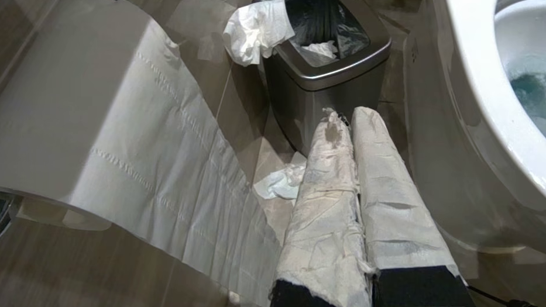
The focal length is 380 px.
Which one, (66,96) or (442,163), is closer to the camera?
(66,96)

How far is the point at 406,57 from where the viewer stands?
921 mm

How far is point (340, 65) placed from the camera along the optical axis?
0.592 m

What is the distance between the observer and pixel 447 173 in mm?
690

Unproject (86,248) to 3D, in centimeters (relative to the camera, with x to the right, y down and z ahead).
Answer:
(-15.0, 7.7, 33.2)

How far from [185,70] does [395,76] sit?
832mm

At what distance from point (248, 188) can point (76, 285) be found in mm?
167

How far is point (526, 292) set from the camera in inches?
27.52

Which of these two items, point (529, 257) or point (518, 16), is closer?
point (518, 16)

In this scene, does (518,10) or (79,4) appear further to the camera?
(518,10)

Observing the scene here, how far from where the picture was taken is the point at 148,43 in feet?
0.695

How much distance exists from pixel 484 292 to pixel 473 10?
0.543 metres

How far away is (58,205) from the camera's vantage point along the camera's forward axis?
0.545 feet

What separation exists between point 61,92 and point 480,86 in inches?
15.32

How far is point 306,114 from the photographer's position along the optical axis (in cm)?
67.7

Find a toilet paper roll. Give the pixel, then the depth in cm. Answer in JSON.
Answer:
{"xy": [54, 103], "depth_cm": 17.8}

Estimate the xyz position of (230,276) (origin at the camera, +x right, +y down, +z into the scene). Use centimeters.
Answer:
(-3.8, 11.3, 36.3)

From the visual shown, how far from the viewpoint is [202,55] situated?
524 millimetres
